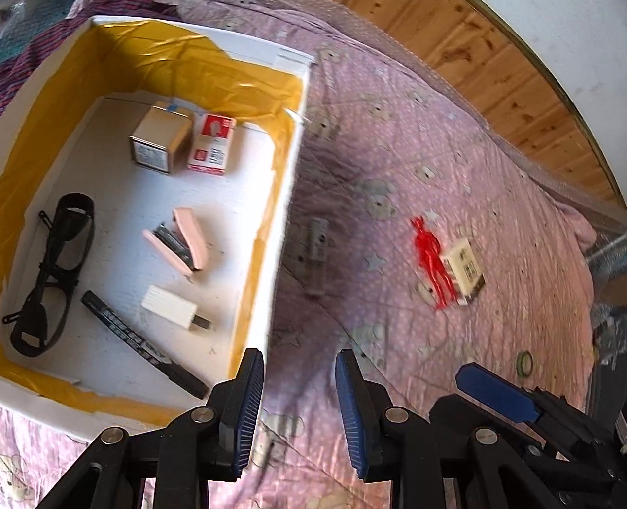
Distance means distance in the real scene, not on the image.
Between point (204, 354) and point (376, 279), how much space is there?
0.640 feet

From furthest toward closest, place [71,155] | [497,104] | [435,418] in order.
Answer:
[497,104] > [71,155] > [435,418]

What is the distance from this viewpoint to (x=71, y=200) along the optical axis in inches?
8.10

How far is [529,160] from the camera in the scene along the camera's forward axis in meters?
0.59

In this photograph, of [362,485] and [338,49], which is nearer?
[362,485]

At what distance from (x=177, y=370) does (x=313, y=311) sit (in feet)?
0.45

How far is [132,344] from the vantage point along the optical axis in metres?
0.20

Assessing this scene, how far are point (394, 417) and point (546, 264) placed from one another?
0.69m

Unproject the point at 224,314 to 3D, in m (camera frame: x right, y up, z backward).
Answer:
(-0.078, -0.052, -0.254)

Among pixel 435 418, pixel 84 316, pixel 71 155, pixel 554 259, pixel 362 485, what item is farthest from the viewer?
pixel 554 259

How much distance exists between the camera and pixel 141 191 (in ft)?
0.83

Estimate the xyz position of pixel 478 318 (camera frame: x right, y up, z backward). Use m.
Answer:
(0.240, -0.088, -0.385)

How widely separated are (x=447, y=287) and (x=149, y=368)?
13.96 inches

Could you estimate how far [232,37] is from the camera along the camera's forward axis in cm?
20.6

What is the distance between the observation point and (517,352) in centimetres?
41.2

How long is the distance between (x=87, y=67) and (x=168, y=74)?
0.293 ft

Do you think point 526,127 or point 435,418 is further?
point 526,127

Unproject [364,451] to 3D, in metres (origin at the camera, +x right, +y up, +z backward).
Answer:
(0.014, -0.050, -0.065)

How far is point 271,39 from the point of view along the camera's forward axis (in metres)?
0.39

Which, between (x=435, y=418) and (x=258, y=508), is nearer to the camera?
(x=435, y=418)

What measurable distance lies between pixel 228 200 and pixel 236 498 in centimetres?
28.5

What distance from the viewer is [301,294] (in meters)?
0.29

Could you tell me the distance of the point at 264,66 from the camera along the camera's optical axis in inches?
9.36
